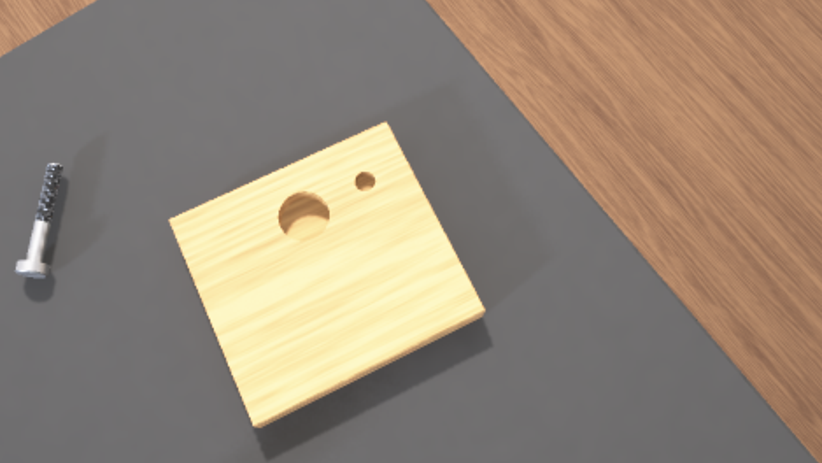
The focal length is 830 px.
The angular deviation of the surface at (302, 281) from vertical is 90°.
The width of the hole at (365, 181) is 0.3 inches.
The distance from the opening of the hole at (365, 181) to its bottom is 0.2 inches.
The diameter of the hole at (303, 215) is 0.8 inches.
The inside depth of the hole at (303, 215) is 0.3 inches.
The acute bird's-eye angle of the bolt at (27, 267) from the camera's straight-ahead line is 3°.
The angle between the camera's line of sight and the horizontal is 75°.
